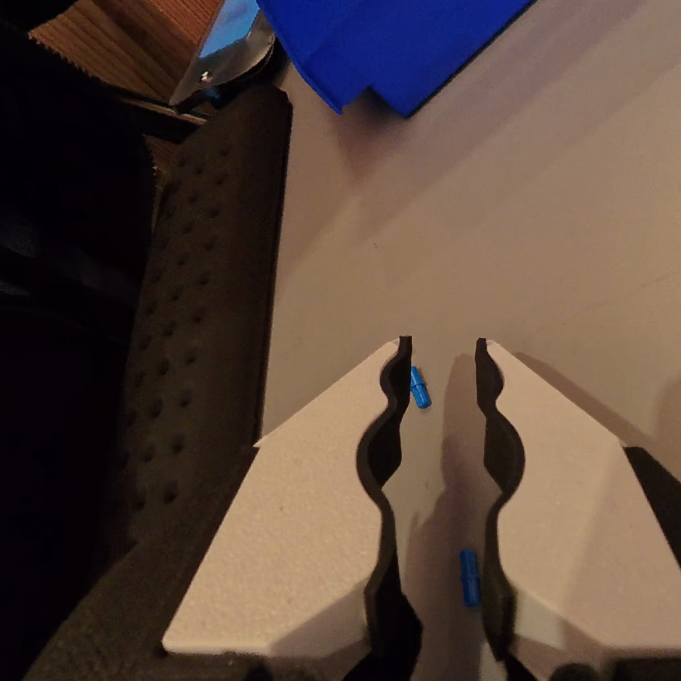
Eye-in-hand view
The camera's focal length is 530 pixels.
**What depth does the camera see the point at x=266, y=592 at? Roughly is fine. Reply in plain English.**
Estimated at 3 inches.

**Pick the nearer of the point at x=286, y=94 and the point at x=301, y=276. Reply in plain English.**
The point at x=301, y=276 is the nearer one.

**What distance separates the point at x=361, y=336 from the camera? Roughly is fine. Reply in plain English.**
Around 9 inches.

**how far away is the point at x=92, y=312 from the camera in this shot
Roughly is fine. Reply in plain English.**
That's 13 inches.

